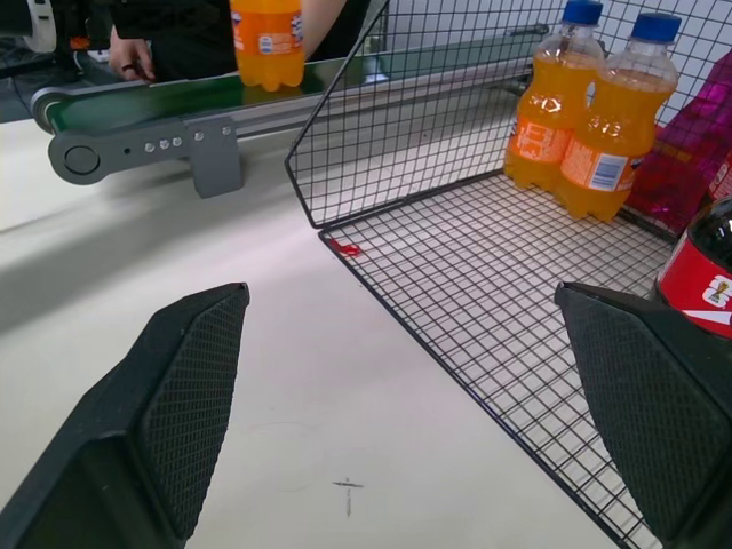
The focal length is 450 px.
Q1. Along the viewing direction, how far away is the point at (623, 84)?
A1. roughly 33.8 centimeters

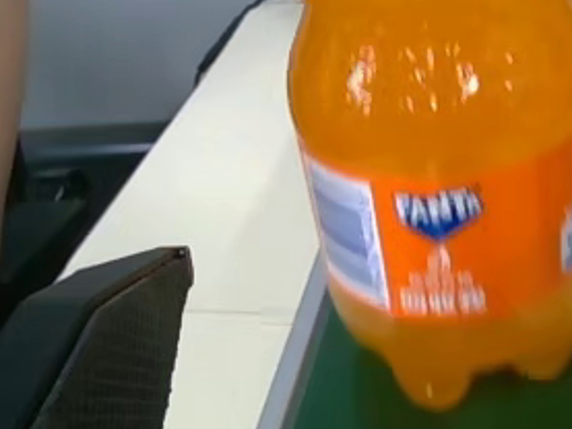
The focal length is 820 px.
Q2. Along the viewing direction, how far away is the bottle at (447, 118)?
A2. roughly 14.5 centimeters

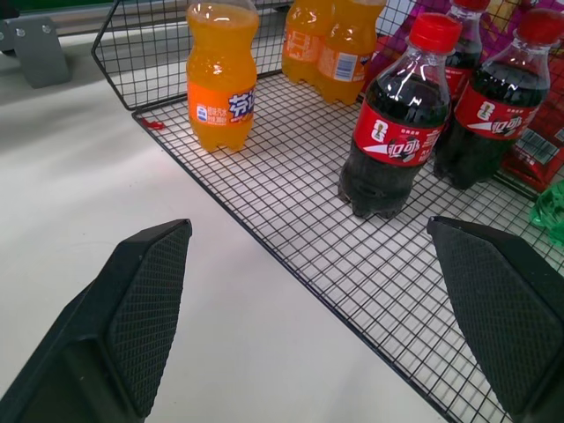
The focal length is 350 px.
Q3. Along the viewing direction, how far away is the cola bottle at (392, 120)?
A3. roughly 23.8 centimeters

